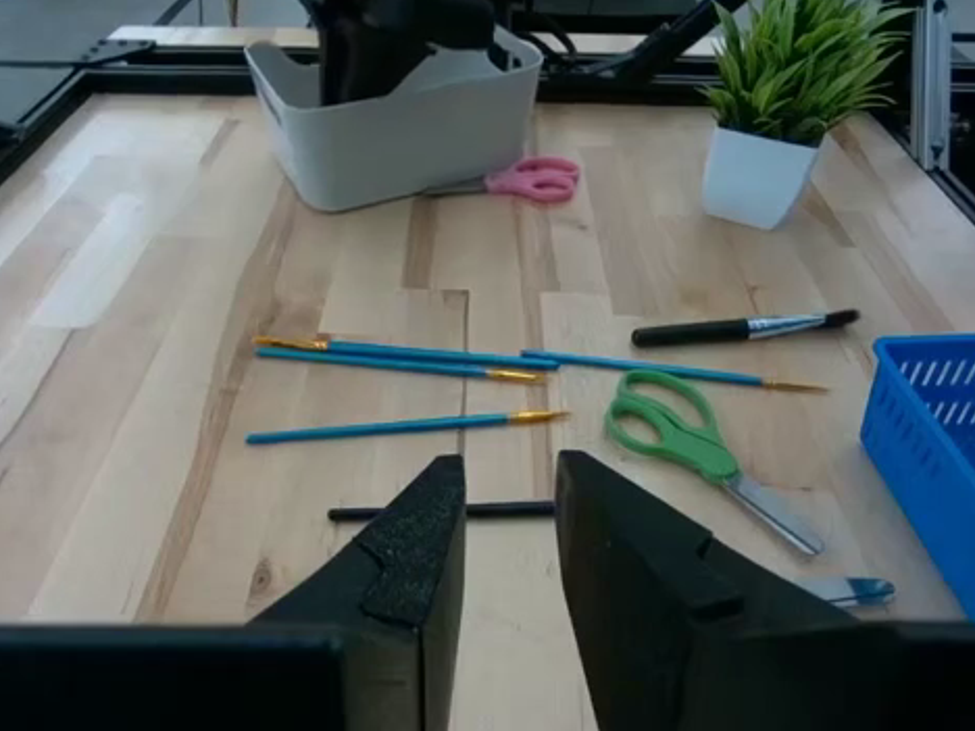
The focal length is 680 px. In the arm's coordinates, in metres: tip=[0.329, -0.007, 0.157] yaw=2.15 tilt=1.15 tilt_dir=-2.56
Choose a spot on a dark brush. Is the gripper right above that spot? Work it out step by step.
Dark brush: pixel (746, 325)
Spot straight below the gripper: below the picture
Error right in the picture ≈ 0.161 m
Error up in the picture ≈ 0.231 m
Picture right, in the arm's axes = (cos(yaw), sin(yaw)) = (cos(2.15), sin(2.15)) = (-0.547, 0.837)
Picture up, in the arm's axes = (-sin(yaw), cos(yaw)) = (-0.837, -0.547)
Move = error right × picture right + error up × picture up = 0.161 × (-0.547, 0.837) + 0.231 × (-0.837, -0.547) = (-0.281, 0.008) m
Target = tip + move = (0.329, -0.007) + (-0.281, 0.008) = (0.048, 0.001) m
Length of the move = √((-0.281)² + 0.008²) = 0.281 m
Lined up (within 0.02 m)? 0.281 ≥ 0.02, so no
